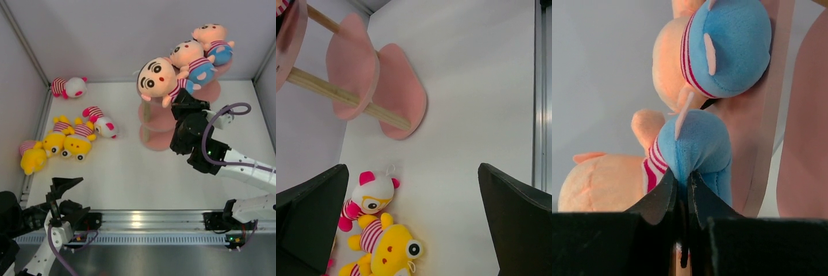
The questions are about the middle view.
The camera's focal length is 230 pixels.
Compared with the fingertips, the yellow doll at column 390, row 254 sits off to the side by 0.044 meters to the left.
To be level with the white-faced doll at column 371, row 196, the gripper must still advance 0.169 meters.
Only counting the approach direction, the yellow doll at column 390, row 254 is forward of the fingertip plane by 0.043 meters.
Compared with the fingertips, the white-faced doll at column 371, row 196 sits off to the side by 0.096 meters to the left.
